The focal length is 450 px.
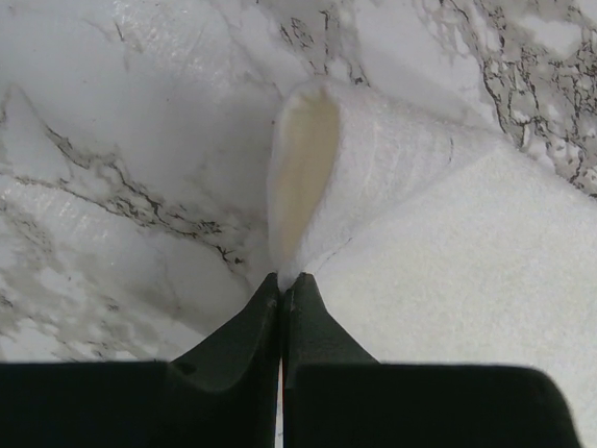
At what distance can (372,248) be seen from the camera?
22.7cm

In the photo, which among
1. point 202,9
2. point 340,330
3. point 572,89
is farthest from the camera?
point 572,89

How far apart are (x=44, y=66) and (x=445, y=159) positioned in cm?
17.8

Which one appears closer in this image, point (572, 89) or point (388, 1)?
point (388, 1)

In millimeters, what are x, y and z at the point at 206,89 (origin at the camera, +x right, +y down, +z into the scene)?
(-40, -59, 197)

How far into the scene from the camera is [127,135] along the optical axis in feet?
0.636

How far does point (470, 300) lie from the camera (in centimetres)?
25.1

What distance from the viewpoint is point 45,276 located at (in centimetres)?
20.0

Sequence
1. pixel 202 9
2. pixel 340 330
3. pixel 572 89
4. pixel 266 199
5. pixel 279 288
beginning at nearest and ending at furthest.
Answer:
pixel 340 330 < pixel 279 288 < pixel 202 9 < pixel 266 199 < pixel 572 89

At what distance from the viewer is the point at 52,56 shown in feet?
0.590

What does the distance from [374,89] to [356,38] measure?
0.080 feet

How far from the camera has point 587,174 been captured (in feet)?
0.851

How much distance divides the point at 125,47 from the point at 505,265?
0.723ft

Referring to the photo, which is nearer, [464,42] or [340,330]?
[340,330]

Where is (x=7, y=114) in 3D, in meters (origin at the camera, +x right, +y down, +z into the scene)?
(-0.116, -0.044, 0.181)

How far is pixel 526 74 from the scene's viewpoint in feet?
0.764

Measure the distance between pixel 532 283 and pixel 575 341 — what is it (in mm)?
58

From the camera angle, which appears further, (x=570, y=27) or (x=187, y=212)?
(x=570, y=27)

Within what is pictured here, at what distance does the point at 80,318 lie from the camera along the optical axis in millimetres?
209

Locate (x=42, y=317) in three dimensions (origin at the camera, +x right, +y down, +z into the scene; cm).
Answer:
(-11.5, 4.2, 20.4)

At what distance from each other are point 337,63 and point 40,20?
122 millimetres

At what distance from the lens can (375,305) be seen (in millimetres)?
237

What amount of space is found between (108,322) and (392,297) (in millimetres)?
141
